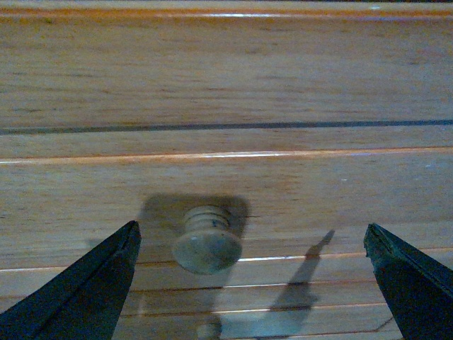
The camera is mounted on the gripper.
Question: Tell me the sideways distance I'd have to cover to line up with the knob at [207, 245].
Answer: 0.6 in left

